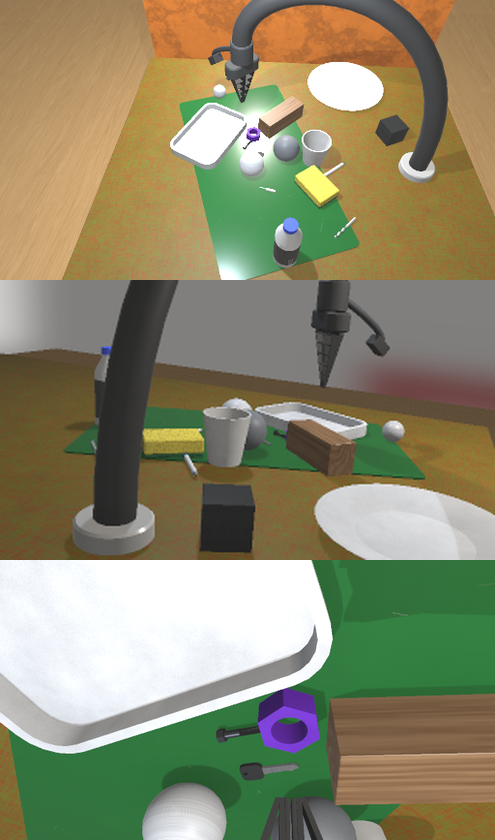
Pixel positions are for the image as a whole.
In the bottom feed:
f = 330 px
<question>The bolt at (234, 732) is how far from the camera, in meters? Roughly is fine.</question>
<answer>0.24 meters</answer>
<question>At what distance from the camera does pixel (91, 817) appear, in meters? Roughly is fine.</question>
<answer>0.34 meters</answer>
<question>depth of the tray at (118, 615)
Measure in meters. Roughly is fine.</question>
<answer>0.19 meters</answer>
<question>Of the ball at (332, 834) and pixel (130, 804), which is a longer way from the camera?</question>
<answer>pixel (130, 804)</answer>
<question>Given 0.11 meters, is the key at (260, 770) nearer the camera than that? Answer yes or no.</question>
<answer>no</answer>
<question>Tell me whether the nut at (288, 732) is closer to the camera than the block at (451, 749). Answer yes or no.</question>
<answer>no</answer>
